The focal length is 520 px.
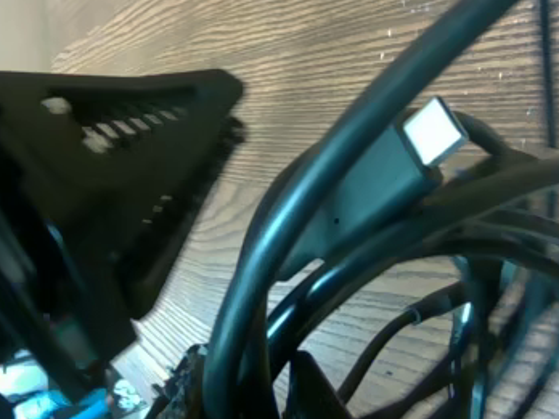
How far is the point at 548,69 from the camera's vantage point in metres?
0.180

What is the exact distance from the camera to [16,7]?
0.769 m

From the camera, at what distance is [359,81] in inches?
10.02

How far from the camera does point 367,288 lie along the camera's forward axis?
0.270 meters

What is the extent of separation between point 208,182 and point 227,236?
220 mm

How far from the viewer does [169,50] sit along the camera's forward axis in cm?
42.5

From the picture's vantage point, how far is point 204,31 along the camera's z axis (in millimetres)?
372

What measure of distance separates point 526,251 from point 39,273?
0.119 meters

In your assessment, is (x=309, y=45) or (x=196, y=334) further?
(x=196, y=334)

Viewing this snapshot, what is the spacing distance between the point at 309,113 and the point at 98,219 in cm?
18.5

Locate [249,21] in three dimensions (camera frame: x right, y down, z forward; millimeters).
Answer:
(-19, -119, 324)

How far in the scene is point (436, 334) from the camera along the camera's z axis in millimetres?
237

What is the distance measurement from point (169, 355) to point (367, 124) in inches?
19.15

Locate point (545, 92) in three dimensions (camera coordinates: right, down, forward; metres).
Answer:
(0.093, -0.041, 0.182)

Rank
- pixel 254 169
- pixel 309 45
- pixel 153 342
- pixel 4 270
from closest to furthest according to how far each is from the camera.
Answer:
pixel 4 270 < pixel 309 45 < pixel 254 169 < pixel 153 342

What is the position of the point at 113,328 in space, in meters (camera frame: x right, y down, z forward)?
(-0.045, 0.032, 0.142)

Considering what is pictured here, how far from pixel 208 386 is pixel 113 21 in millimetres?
533

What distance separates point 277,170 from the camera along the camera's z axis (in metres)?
0.322

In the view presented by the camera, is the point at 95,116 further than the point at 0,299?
Yes

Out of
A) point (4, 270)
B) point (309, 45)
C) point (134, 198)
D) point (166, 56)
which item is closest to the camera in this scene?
point (4, 270)

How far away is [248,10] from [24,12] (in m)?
0.613

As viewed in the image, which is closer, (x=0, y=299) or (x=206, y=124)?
(x=0, y=299)

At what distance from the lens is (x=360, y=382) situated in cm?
28.3
